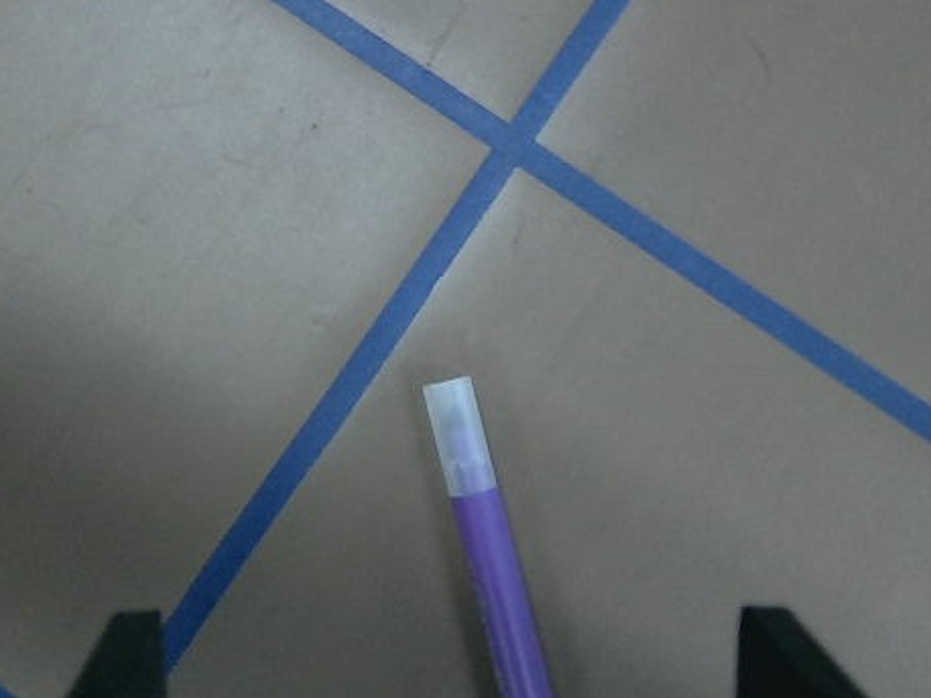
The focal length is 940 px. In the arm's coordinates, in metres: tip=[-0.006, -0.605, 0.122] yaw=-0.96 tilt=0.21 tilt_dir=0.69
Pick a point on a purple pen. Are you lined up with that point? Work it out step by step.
Purple pen: at (452, 403)
Spot straight below the gripper: (430, 506)
Offset right in the image ≈ 0.007 m
Offset up in the image ≈ 0.031 m
Image right, in the arm's axes = (cos(yaw), sin(yaw)) = (cos(-0.96), sin(-0.96)) = (0.574, -0.819)
Image up, in the arm's axes = (-sin(yaw), cos(yaw)) = (0.819, 0.574)
Move = offset right × image right + offset up × image up = 0.007 × (0.574, -0.819) + 0.031 × (0.819, 0.574) = (0.029, 0.012) m
New position = tip + move = (-0.006, -0.605) + (0.029, 0.012) = (0.023, -0.593) m
Length of the move = √(0.029² + 0.012²) = 0.031 m
Lined up (within 0.02 m)? 0.031 ≥ 0.02, so no
